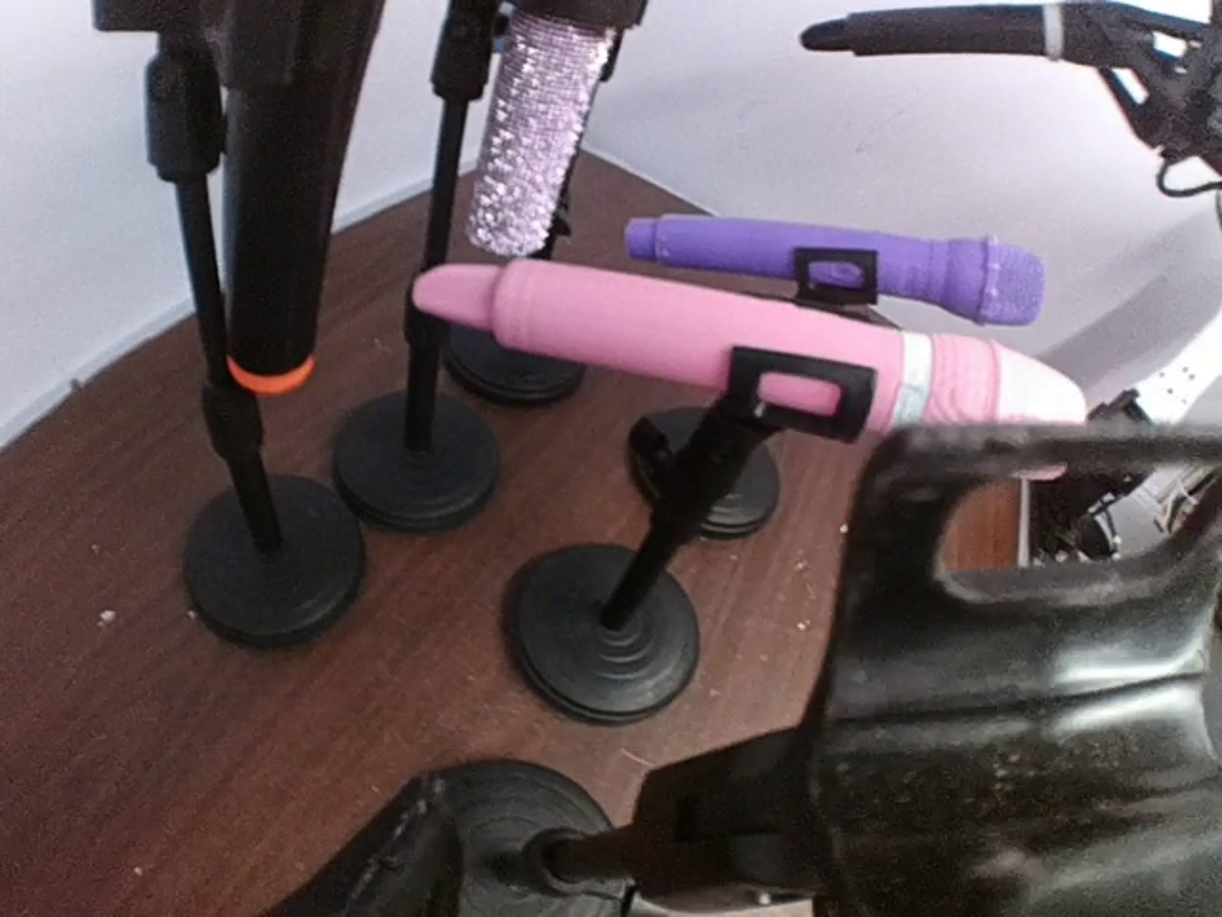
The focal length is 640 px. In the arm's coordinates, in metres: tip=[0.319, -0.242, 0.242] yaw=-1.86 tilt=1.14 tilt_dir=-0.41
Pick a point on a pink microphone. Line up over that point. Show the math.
Pink microphone: pixel (663, 329)
Where the gripper would land: (515, 885)
Gap right in the image ≈ 0.011 m
Gap up in the image ≈ 0.139 m
Image right, in the arm's axes = (cos(yaw), sin(yaw)) = (cos(-1.86), sin(-1.86)) = (-0.285, -0.958)
Image up, in the arm's axes = (-sin(yaw), cos(yaw)) = (0.958, -0.285)
Move = gap right × image right + gap up × image up = 0.011 × (-0.285, -0.958) + 0.139 × (0.958, -0.285) = (0.130, -0.050) m
Goal = tip + move = (0.319, -0.242) + (0.130, -0.050) = (0.449, -0.292) m
Length of the move = √(0.130² + (-0.050)²) = 0.139 m
Lined up already (within 0.02 m)? 0.139 ≥ 0.02, so no
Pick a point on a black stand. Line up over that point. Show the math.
Black stand: pixel (273, 564)
Where the gripper would land: (515, 885)
Gap right in the image ≈ -0.149 m
Gap up in the image ≈ 0.144 m
Image right, in the arm's axes = (cos(yaw), sin(yaw)) = (cos(-1.86), sin(-1.86)) = (-0.285, -0.958)
Image up, in the arm's axes = (-sin(yaw), cos(yaw)) = (0.958, -0.285)
Move = gap right × image right + gap up × image up = -0.149 × (-0.285, -0.958) + 0.144 × (0.958, -0.285) = (0.180, 0.102) m
Goal = tip + move = (0.319, -0.242) + (0.180, 0.102) = (0.499, -0.140) m
Length of the move = √(0.180² + 0.102²) = 0.207 m
Lined up already (within 0.02 m)? 0.207 ≥ 0.02, so no
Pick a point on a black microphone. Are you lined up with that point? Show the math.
Black microphone: pixel (291, 123)
Where the gripper would land: (515, 885)
Gap right in the image ≈ -0.096 m
Gap up in the image ≈ 0.124 m
Image right, in the arm's axes = (cos(yaw), sin(yaw)) = (cos(-1.86), sin(-1.86)) = (-0.285, -0.958)
Image up, in the arm's axes = (-sin(yaw), cos(yaw)) = (0.958, -0.285)
Move = gap right × image right + gap up × image up = -0.096 × (-0.285, -0.958) + 0.124 × (0.958, -0.285) = (0.146, 0.057) m
Goal = tip + move = (0.319, -0.242) + (0.146, 0.057) = (0.465, -0.185) m
Length of the move = √(0.146² + 0.057²) = 0.157 m
Lined up (within 0.02 m)? 0.157 ≥ 0.02, so no
